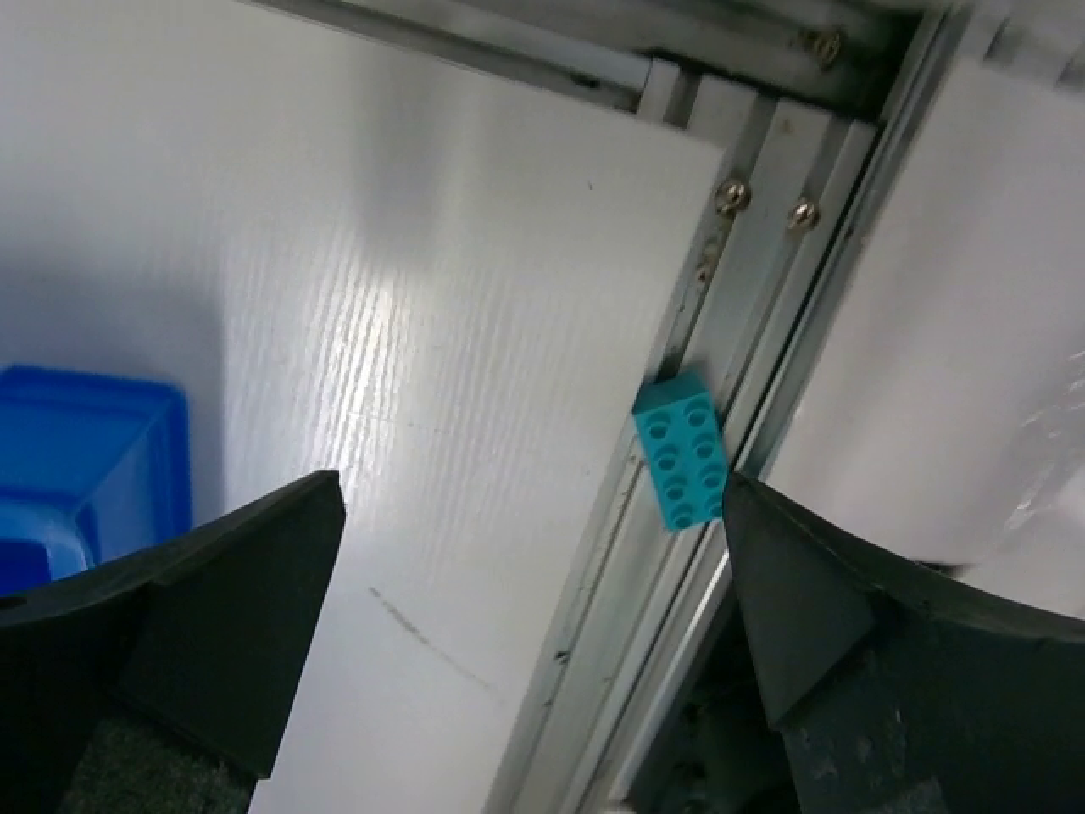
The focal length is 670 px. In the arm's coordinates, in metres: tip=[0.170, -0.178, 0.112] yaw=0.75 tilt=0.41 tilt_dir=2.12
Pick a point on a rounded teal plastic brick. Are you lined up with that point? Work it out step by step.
Rounded teal plastic brick: pixel (672, 411)
Where the gripper would land: (518, 325)
Error right in the picture ≈ 0.060 m
Error up in the picture ≈ -0.038 m
Picture right, in the arm's axes = (cos(yaw), sin(yaw)) = (cos(0.75), sin(0.75)) = (0.732, 0.682)
Picture up, in the arm's axes = (-sin(yaw), cos(yaw)) = (-0.682, 0.732)
Move = error right * picture right + error up * picture up = 0.060 * (0.732, 0.682) + (-0.038) * (-0.682, 0.732) = (0.070, 0.013) m
Goal = tip + move = (0.170, -0.178) + (0.070, 0.013) = (0.240, -0.165) m
Distance to move = sqrt(0.070^2 + 0.013^2) = 0.071 m
Lined up (within 0.02 m)? 0.071 >= 0.02, so no
